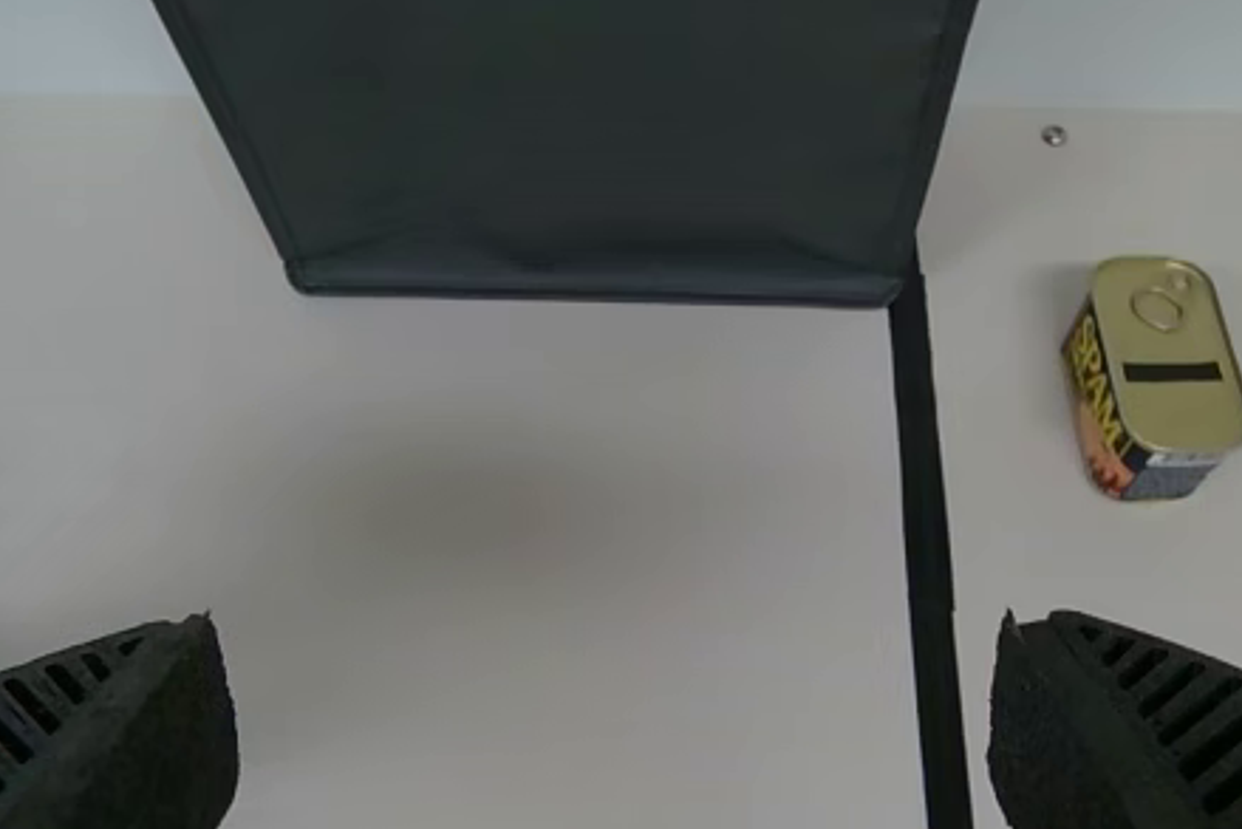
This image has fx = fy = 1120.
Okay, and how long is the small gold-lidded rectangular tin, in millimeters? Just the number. 108
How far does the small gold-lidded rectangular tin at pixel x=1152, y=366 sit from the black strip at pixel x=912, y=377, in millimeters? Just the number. 104
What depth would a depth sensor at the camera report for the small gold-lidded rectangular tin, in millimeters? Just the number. 466
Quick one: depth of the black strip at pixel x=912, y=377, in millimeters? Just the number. 514
